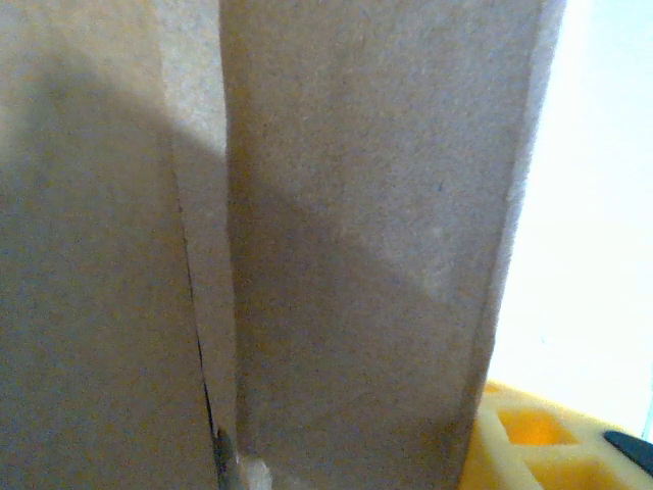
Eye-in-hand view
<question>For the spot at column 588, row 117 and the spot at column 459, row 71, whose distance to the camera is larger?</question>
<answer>the spot at column 588, row 117</answer>
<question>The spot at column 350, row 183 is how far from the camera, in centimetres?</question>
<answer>about 6.2 cm</answer>
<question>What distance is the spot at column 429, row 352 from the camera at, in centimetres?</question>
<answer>about 6.6 cm</answer>
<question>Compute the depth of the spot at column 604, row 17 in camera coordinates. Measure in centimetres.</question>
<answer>about 18.3 cm</answer>
